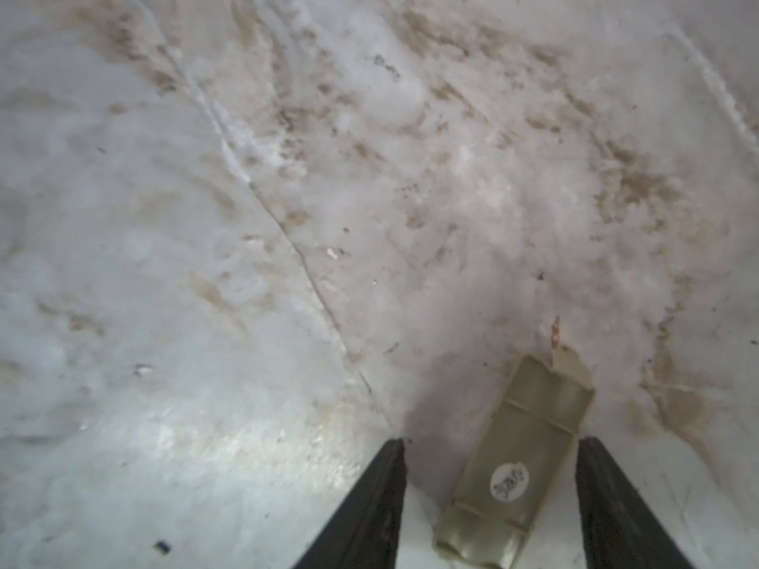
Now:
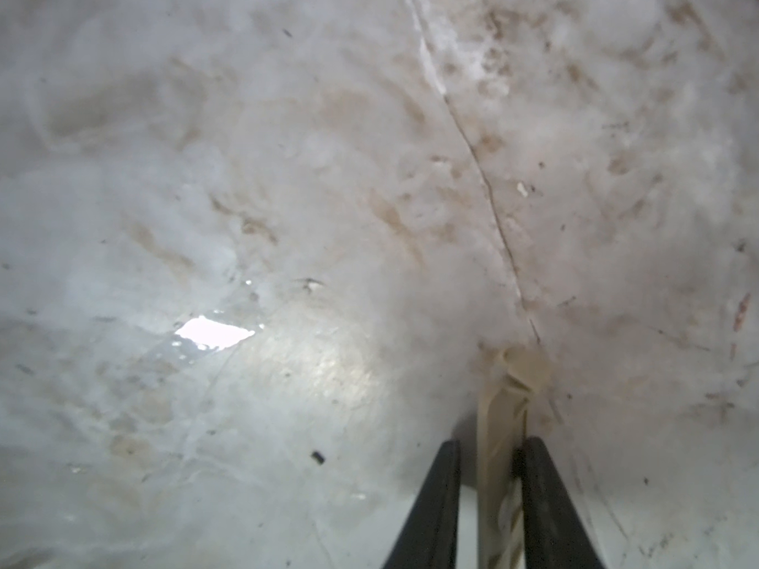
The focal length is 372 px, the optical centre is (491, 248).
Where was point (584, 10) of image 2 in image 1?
[361, 100]
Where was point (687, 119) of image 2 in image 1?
[468, 174]
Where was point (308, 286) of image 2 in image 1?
[138, 371]
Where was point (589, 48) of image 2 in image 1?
[371, 128]
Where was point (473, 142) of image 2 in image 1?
[281, 219]
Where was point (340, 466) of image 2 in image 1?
[187, 553]
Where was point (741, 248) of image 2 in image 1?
[540, 276]
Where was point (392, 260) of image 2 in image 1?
[218, 334]
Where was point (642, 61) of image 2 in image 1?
[419, 133]
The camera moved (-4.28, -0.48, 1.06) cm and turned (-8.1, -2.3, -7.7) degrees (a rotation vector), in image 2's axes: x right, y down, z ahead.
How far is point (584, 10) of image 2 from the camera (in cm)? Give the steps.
In image 1: (361, 100)
Lens distortion: small, but non-square pixels can throw off triangulation
Estimated depth ~ 7.8 cm
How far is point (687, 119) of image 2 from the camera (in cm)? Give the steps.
In image 1: (468, 174)
Lens distortion: small, but non-square pixels can throw off triangulation
Estimated depth ~ 8.3 cm
